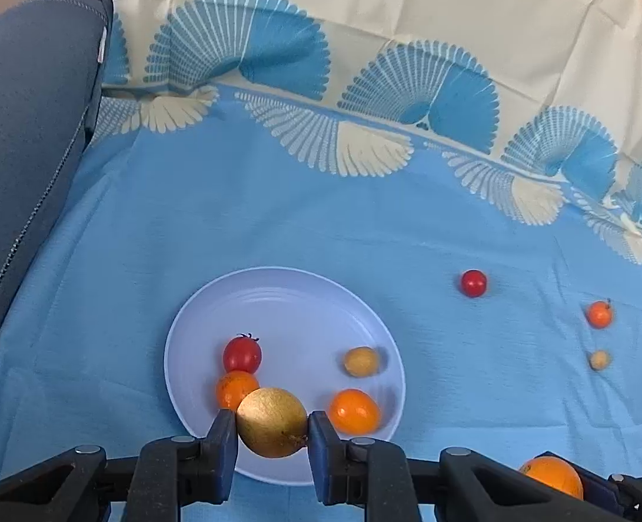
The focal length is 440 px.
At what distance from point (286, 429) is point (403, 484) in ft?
0.184

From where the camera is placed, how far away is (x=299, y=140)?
564 mm

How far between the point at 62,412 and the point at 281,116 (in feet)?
1.499

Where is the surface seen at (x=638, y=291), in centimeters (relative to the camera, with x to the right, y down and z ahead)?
(55.6, 3.1, 61.4)

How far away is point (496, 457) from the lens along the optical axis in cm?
34.9

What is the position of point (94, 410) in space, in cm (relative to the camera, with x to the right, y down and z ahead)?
(-16.4, 10.6, 27.4)

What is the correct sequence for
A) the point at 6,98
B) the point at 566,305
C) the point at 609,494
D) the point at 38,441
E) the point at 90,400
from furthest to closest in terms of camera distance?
the point at 566,305
the point at 6,98
the point at 90,400
the point at 38,441
the point at 609,494

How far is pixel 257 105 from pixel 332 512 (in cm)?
50.3

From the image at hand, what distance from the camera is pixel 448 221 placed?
55.5 cm

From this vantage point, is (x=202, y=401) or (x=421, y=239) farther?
(x=421, y=239)

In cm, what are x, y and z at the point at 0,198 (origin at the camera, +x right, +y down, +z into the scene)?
(-25.9, -6.1, 28.7)

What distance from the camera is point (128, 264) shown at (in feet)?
1.220

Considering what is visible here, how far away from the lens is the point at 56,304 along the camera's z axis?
0.317 meters

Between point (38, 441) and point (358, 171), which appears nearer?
point (38, 441)

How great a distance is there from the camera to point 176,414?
293 millimetres

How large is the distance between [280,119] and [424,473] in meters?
0.544

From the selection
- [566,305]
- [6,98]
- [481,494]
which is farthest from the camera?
[566,305]

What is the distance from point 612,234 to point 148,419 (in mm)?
812

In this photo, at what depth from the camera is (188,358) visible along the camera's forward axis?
1.058 feet

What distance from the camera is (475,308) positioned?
1.534 ft

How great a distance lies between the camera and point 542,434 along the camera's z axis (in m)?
0.376

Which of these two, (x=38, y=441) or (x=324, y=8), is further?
(x=324, y=8)

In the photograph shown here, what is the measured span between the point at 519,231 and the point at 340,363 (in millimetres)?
378
